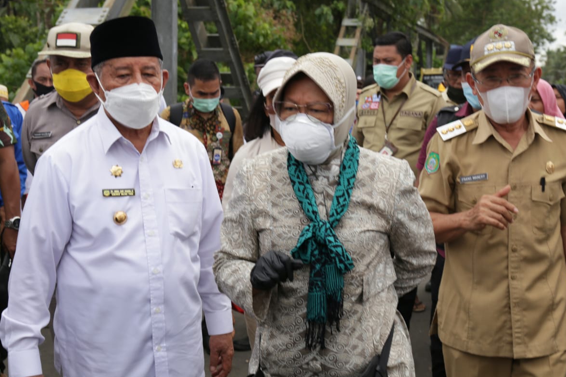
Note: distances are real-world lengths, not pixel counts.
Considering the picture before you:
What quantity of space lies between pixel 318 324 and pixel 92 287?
876 mm

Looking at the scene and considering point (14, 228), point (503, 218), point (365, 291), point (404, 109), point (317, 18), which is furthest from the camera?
point (317, 18)

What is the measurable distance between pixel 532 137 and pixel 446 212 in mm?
502

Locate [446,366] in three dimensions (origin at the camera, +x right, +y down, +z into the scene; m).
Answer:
(0.77, 0.84, 3.29)

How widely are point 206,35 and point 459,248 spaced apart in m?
7.22

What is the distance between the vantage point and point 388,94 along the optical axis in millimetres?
6208

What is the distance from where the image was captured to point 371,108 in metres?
6.26

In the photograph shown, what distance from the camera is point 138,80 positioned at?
112 inches

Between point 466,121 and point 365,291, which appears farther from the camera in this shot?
point 466,121

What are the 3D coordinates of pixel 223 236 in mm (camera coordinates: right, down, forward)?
(-208, 168, 2469)

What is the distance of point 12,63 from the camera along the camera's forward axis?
1014 cm

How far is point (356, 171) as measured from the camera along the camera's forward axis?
242 centimetres

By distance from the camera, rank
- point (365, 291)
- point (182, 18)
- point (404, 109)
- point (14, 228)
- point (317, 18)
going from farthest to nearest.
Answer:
point (317, 18), point (182, 18), point (404, 109), point (14, 228), point (365, 291)

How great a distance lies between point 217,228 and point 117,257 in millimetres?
540

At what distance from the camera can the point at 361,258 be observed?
2374 millimetres

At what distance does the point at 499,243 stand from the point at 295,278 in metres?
1.13

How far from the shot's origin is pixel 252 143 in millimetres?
4333

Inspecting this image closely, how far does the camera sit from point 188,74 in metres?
5.92

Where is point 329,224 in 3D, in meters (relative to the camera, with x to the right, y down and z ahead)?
(0.15, 0.12, 2.31)

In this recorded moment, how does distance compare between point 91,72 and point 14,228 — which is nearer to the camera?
point 91,72

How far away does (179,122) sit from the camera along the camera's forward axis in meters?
5.70

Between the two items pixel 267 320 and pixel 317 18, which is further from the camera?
pixel 317 18

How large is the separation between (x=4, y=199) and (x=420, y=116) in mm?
3392
